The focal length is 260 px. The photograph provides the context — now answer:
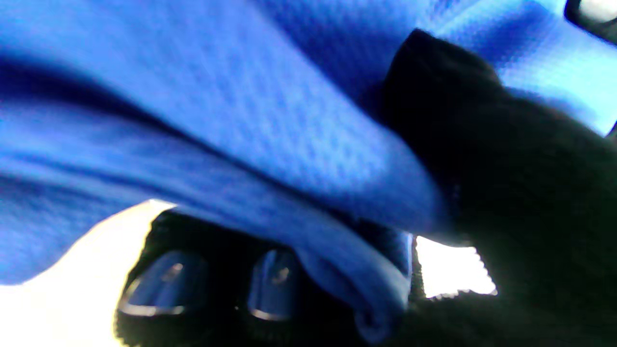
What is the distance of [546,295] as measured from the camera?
0.05 meters

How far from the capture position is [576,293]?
4.7 centimetres

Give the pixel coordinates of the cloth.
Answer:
[217, 130]
